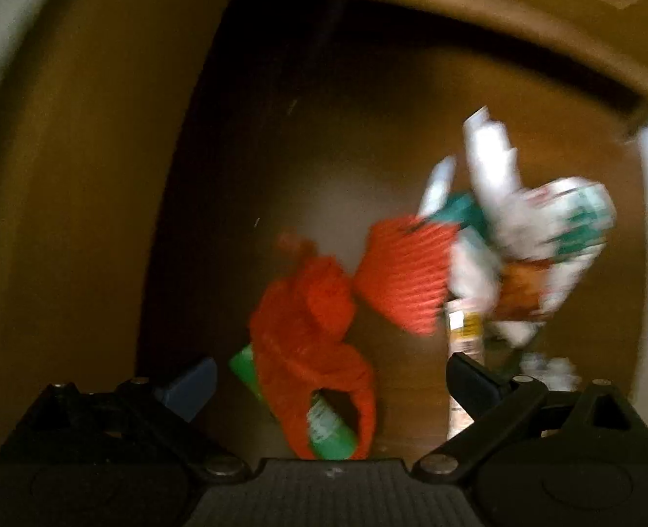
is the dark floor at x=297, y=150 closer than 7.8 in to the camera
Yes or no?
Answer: no
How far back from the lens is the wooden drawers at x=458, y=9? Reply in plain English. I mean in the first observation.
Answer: Seen from the camera, the wooden drawers at x=458, y=9 lie at a depth of 9.5 in.
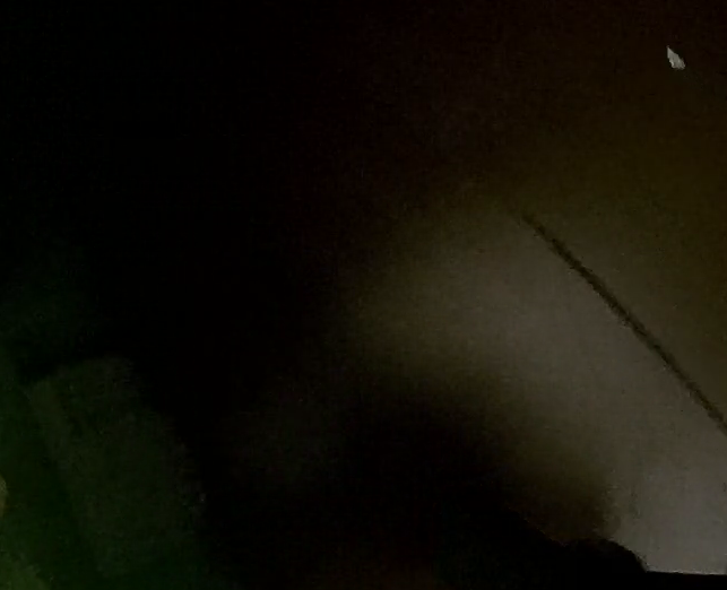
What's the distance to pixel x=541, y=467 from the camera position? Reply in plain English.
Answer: The camera is separated from pixel x=541, y=467 by 5.7 in.
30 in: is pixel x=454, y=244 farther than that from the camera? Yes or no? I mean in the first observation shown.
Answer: no
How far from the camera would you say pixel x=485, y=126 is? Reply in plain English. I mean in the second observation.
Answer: In camera coordinates, pixel x=485, y=126 has a depth of 5.8 in.
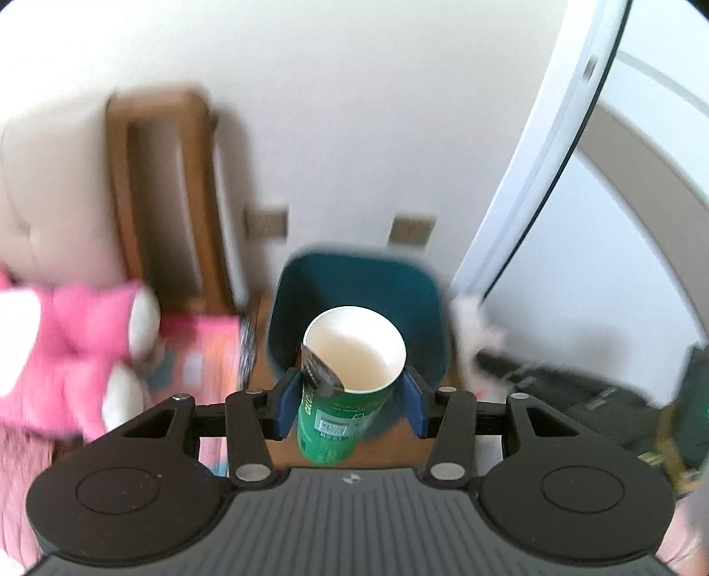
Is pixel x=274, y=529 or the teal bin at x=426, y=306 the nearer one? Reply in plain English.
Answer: Out of pixel x=274, y=529 and the teal bin at x=426, y=306, closest to the camera is pixel x=274, y=529.
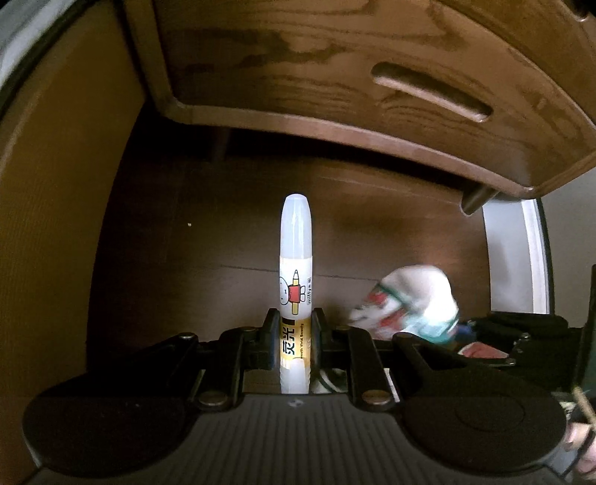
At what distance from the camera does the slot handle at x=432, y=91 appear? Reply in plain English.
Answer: The distance from the camera to the slot handle at x=432, y=91 comes out to 7.7 in.
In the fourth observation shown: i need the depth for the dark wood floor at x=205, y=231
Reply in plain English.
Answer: The image puts the dark wood floor at x=205, y=231 at a depth of 13.1 in.
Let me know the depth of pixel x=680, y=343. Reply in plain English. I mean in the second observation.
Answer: Along the camera's viewing axis, pixel x=680, y=343 is 5.7 in out.
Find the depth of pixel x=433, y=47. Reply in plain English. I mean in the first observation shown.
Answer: The depth of pixel x=433, y=47 is 13.7 in.
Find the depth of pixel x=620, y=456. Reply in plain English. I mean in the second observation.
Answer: From the lens, pixel x=620, y=456 is about 5.6 in away.
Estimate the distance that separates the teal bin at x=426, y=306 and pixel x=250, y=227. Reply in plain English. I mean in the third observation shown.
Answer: A string stretched from the teal bin at x=426, y=306 to pixel x=250, y=227 would measure 13.7 in.
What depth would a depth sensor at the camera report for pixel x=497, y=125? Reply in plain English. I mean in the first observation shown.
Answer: The z-distance from the camera to pixel x=497, y=125 is 13.5 in.
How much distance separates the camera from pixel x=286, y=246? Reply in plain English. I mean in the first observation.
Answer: Looking through the camera, pixel x=286, y=246 is about 13.5 in away.
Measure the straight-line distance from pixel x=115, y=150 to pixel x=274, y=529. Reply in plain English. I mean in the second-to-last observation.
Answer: The Euclidean distance from pixel x=115, y=150 to pixel x=274, y=529 measures 19.4 in.
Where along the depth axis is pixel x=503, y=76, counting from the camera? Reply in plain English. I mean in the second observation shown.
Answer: Measured from the camera, pixel x=503, y=76 is 5.8 in away.
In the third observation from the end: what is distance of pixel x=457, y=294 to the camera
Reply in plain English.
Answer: The range from the camera to pixel x=457, y=294 is 5.7 in.
